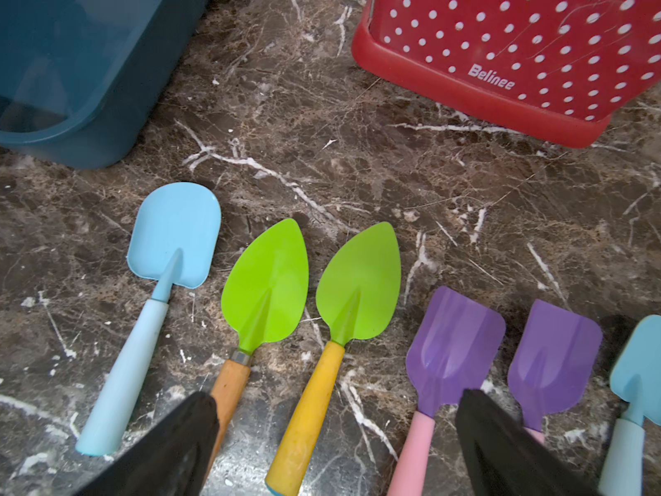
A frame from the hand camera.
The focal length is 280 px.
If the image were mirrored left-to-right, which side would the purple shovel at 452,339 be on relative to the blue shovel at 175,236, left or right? left
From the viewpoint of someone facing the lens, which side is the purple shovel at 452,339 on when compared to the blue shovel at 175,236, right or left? left
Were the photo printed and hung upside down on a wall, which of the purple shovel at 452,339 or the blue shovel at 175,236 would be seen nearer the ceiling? the purple shovel
